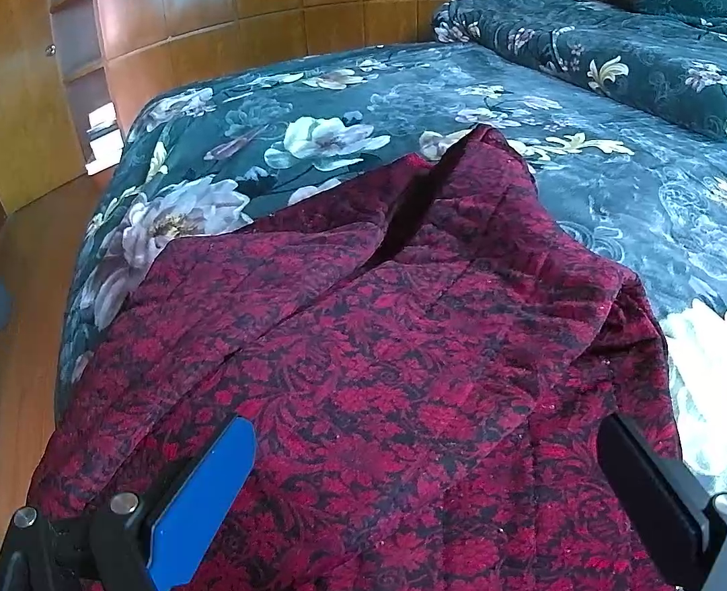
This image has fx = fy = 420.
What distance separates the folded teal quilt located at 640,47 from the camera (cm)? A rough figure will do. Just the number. 69
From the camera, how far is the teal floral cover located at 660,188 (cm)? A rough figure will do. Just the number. 44
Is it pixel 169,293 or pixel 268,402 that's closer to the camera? pixel 268,402
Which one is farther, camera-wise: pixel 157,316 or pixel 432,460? pixel 157,316
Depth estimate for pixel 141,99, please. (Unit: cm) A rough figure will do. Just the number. 174
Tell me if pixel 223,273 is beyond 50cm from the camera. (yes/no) No
